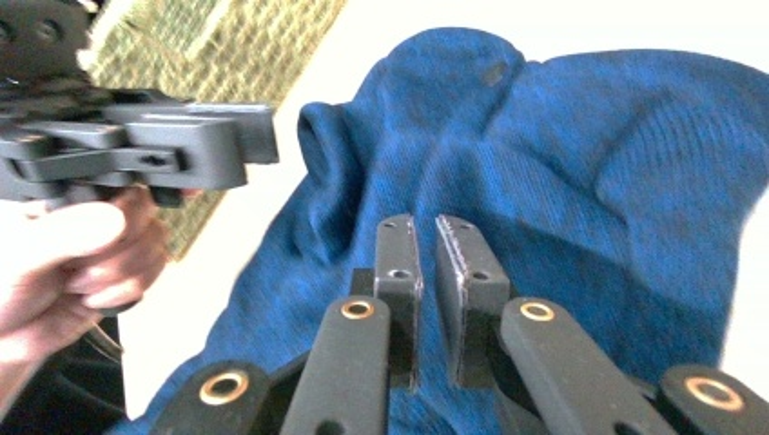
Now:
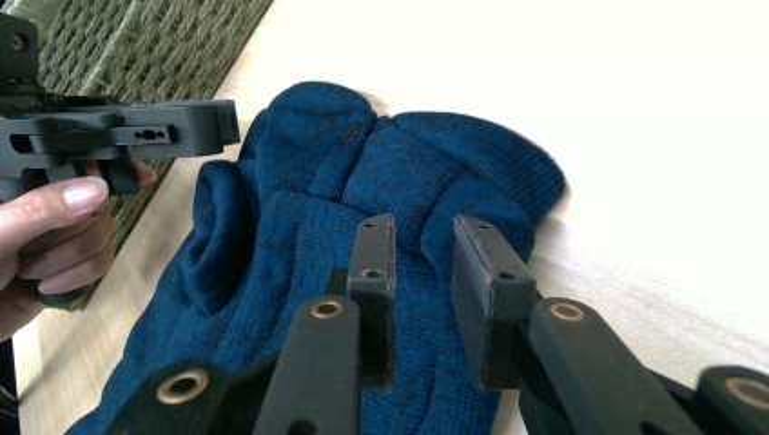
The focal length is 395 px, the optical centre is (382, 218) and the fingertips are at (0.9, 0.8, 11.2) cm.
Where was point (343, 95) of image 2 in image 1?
[483, 38]
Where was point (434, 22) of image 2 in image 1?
out of view
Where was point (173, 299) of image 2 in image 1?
[282, 251]
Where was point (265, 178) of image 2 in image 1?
[394, 115]
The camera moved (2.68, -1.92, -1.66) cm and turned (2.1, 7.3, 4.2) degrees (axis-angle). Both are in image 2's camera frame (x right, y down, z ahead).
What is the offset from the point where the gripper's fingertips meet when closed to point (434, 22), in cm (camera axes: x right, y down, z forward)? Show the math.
In image 1: out of view, so can't triangulate
Depth by eye ~ 19.3 cm
Right of the camera = (x - centre x) * depth / focal length = (434 - 382) * 19.3 / 395 = 2.5 cm
Down from the camera = (y - centre y) * depth / focal length = (22 - 218) * 19.3 / 395 = -9.6 cm
From the fingertips = (right, down, depth) - fingertips = (2.5, -9.6, 19.3) - (0.9, 0.8, 11.2) = (1.6, -10.4, 8.1) cm
Between the fingers? no
